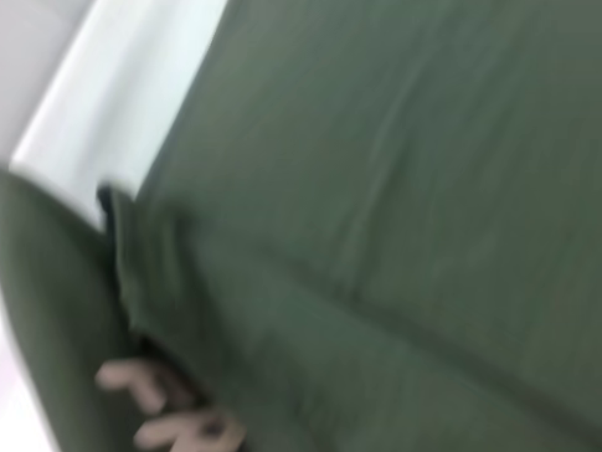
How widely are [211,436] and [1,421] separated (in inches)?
11.86

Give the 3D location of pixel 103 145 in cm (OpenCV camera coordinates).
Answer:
(-17.9, -7.3, 67.9)

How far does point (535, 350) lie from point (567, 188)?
0.223 ft

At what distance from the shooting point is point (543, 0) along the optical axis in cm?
36.0

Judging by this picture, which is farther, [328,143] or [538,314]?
[328,143]

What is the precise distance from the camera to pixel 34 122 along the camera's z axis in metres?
0.841

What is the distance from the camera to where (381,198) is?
386 mm

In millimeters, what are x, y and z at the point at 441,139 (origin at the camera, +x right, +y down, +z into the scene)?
(70, -43, 372)

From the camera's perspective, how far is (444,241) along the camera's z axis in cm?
34.7

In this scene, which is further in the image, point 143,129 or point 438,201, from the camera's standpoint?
point 143,129

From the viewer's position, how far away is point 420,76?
1.318 feet

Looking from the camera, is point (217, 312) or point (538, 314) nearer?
point (538, 314)

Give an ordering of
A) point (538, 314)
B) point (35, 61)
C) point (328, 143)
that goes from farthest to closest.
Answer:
point (35, 61) → point (328, 143) → point (538, 314)

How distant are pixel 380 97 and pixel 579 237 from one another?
0.155 meters

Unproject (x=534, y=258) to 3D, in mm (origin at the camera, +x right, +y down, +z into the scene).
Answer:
(96, 13, 312)

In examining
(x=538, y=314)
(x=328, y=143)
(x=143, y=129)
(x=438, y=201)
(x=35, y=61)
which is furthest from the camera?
(x=35, y=61)

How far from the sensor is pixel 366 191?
395 mm

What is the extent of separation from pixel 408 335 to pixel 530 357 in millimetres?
60

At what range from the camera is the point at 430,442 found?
0.313m

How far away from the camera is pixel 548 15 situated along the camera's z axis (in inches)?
13.96

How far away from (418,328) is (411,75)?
0.145m

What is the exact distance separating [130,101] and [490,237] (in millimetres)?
435

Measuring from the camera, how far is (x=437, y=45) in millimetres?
402
